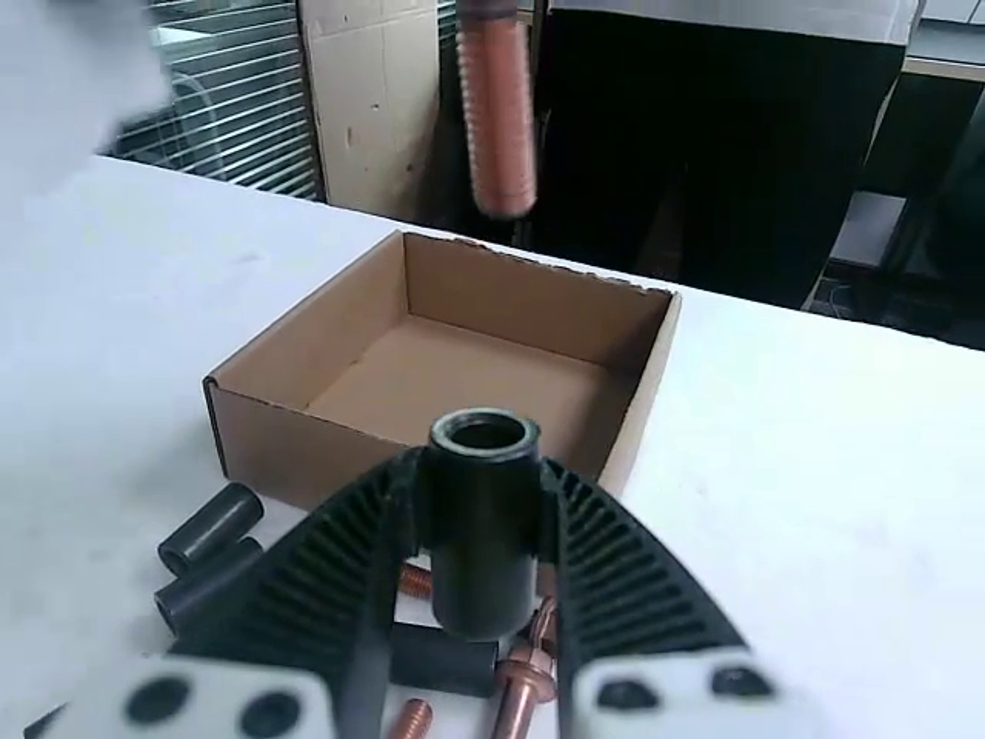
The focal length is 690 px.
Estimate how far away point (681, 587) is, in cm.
9.4
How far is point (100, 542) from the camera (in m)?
0.254
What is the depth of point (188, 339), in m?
0.363
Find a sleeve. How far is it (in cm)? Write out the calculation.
Pixel: (485, 516)
Endpoints: (476, 639), (490, 409)
Size in the image = sqrt((490 - 476)^2 + (639 - 409)^2) = 230 px
True size ≈ 4.3 cm
Depth = focal length * true size / size in the image = 690 * 4.3 / 230 = 12.9 cm
